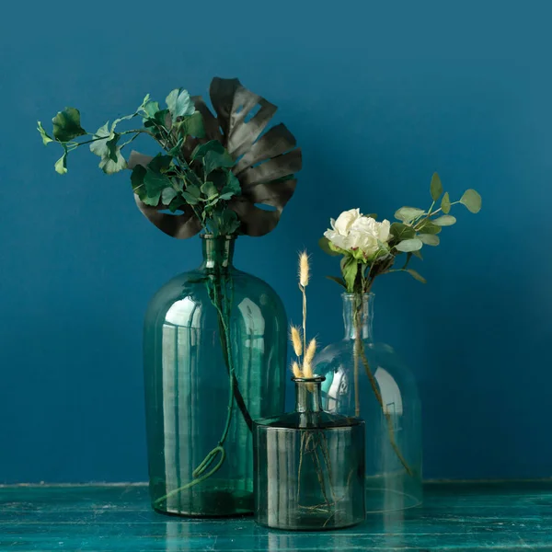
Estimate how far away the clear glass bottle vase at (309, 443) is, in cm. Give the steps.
Edge pixels: (309, 378), (309, 530)
Real size ≈ 22.3 cm
Size in the image = 530 - 378 = 152 px
Focal length ≈ 1500 px
Distance = focal length * real size / size in the image = 1500 * 22.3 / 152 = 220.1 cm
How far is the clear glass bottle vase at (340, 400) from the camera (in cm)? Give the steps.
Edge pixels: (341, 295), (422, 489)
Real size ≈ 32.9 cm
Size in the image = sqrt((422 - 341)^2 + (489 - 295)^2) = 210 px
Distance = focal length * real size / size in the image = 1500 * 32.9 / 210 = 235.0 cm
